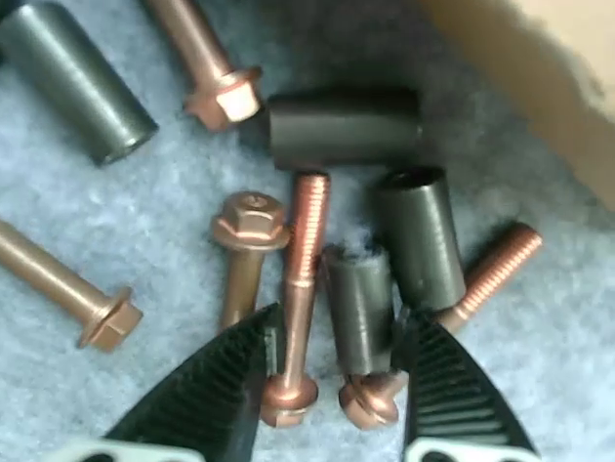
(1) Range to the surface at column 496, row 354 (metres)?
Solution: around 0.135 metres
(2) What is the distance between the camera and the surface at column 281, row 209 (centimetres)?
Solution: around 11.2 centimetres
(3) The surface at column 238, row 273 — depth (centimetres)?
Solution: around 11.6 centimetres
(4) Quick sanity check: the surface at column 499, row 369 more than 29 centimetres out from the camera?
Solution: no
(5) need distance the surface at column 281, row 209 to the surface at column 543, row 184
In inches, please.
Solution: around 2.8 inches
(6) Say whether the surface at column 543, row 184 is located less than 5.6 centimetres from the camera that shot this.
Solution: no
